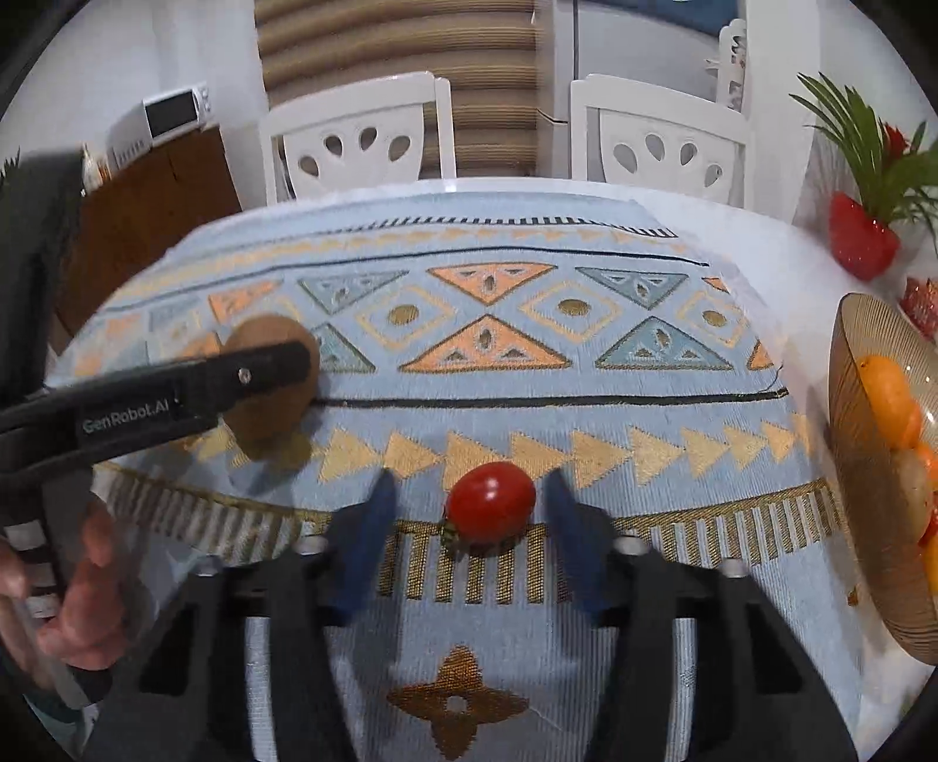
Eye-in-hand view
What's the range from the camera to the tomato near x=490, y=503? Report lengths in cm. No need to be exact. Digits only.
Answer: 11
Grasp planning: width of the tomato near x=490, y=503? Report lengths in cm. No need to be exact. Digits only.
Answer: 3
